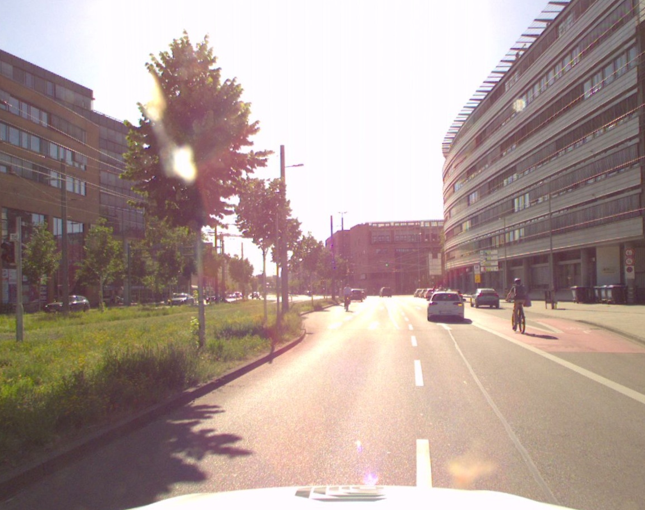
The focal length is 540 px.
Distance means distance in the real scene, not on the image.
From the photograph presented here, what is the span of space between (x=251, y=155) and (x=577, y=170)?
127ft

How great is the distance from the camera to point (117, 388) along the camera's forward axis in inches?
249

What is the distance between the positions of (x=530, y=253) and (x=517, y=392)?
4835cm

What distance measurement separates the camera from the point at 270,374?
9.30 metres

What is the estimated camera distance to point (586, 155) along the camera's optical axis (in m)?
42.0

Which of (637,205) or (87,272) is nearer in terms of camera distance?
(637,205)

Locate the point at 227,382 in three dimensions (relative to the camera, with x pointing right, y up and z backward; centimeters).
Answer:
(-147, -197, -842)

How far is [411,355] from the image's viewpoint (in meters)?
12.0

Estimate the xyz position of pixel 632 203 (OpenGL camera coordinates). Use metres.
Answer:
(20.73, 3.35, -36.20)

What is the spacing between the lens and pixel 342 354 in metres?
12.0

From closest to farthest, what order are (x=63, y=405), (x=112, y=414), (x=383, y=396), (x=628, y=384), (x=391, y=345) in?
(x=63, y=405) → (x=112, y=414) → (x=383, y=396) → (x=628, y=384) → (x=391, y=345)

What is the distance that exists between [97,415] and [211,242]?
61158 mm

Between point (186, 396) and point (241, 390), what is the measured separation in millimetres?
980

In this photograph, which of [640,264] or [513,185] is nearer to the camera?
[640,264]

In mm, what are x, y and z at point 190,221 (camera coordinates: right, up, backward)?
(-2647, 644, -11031)

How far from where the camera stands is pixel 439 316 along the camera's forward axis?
25.4 metres

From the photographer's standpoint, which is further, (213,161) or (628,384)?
(213,161)

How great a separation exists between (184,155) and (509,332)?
1258 centimetres

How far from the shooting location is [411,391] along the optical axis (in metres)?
7.77

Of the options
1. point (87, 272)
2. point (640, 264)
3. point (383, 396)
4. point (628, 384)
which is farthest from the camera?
point (87, 272)

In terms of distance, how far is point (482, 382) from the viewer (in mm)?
8536

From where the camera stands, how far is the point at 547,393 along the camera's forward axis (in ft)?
24.7

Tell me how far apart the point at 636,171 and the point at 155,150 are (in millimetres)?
34674
